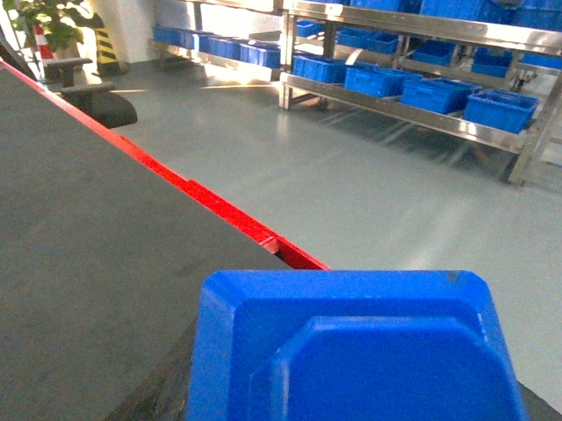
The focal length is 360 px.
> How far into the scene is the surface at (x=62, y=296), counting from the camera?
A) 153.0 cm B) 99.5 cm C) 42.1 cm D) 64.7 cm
C
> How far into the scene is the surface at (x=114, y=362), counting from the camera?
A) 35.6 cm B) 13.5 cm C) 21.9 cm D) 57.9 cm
A
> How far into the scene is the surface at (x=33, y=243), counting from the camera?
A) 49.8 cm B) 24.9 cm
A
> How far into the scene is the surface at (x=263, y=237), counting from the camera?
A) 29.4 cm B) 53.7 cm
B
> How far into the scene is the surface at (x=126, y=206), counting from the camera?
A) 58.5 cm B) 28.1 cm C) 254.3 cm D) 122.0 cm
A
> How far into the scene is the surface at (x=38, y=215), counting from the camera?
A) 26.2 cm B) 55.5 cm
B
